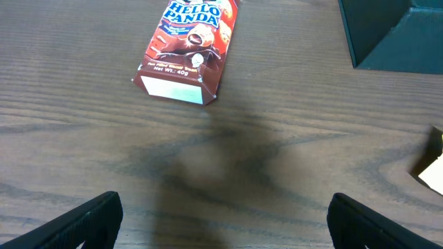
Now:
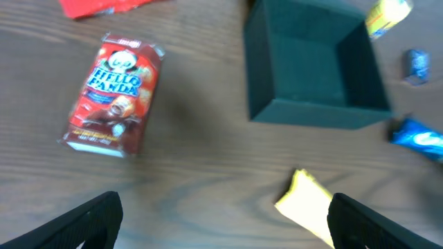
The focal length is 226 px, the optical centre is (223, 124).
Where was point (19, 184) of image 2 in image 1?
[92, 129]
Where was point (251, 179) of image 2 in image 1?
[368, 139]
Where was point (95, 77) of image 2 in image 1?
[171, 9]
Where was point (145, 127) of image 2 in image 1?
[224, 73]
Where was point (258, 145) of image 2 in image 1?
[372, 97]
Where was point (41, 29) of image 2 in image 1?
out of view
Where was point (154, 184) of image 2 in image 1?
[238, 138]
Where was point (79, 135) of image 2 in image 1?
[154, 67]
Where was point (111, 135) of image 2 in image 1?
[189, 66]
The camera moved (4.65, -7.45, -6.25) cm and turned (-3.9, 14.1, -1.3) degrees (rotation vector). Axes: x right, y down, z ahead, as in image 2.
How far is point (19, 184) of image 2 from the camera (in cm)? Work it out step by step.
In image 1: (92, 129)
Lens distortion: small
Without the rotation = (92, 129) rotated by (3.9, -14.1, 1.3) degrees = (3, 109)
Parallax in y = 109 - 184 = -75 px
Pixels from centre = 109 - 124 = -15 px
Depth = (focal length * move down - pixels from centre * move ahead) / parallax = (226 * (-7.45) - (-15) * (-6.25)) / (-75) = (-1683.7 - 93.75) / (-75) = -1777.45 / (-75) = 23.7 cm
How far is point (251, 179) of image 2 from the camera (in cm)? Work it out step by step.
In image 1: (368, 139)
Lens distortion: small
Without the rotation = (368, 139) rotated by (3.9, -14.1, 1.3) degrees = (299, 125)
Parallax in y = 125 - 179 = -54 px
Pixels from centre = 125 - 124 = 1 px
Depth = (focal length * move down - pixels from centre * move ahead) / parallax = (226 * (-7.45) - 1 * (-6.25)) / (-54) = (-1683.7 - (-6.25)) / (-54) = -1677.45 / (-54) = 31.1 cm
